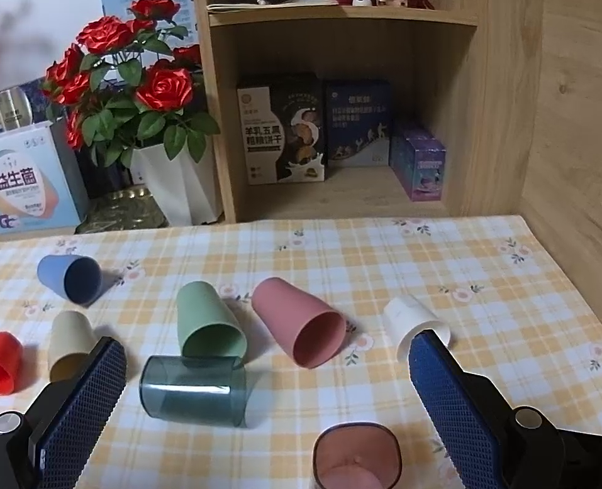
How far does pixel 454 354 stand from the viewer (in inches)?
16.25

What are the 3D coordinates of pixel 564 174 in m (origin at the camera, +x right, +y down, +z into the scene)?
(0.420, -0.107, 0.506)

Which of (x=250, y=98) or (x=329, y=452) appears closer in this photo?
(x=329, y=452)

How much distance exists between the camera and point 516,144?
592mm

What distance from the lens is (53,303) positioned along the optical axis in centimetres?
49.9

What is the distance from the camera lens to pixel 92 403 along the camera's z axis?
0.278 feet

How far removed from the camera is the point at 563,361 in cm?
38.2

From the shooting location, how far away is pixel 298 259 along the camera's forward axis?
0.58m

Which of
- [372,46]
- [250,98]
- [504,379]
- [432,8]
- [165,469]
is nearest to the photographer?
[165,469]

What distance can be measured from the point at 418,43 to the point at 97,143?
68.8 centimetres

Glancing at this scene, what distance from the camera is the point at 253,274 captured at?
55.5 cm

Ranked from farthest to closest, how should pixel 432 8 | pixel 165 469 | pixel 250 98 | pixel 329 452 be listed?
pixel 250 98
pixel 432 8
pixel 165 469
pixel 329 452

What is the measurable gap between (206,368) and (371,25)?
2.622 feet

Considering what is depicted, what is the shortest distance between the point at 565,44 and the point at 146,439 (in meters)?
0.75

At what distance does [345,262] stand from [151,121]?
13.89 inches

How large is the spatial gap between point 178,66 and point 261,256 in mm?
347

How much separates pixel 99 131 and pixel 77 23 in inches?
21.95

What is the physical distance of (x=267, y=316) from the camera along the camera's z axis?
1.388 ft

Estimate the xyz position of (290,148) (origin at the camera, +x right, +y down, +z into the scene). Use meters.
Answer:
(-0.020, -0.203, 0.806)

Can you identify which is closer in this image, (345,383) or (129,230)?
(345,383)

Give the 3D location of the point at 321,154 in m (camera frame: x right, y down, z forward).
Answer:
(0.045, -0.191, 0.818)

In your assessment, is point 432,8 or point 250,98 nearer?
point 432,8

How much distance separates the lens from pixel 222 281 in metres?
0.54
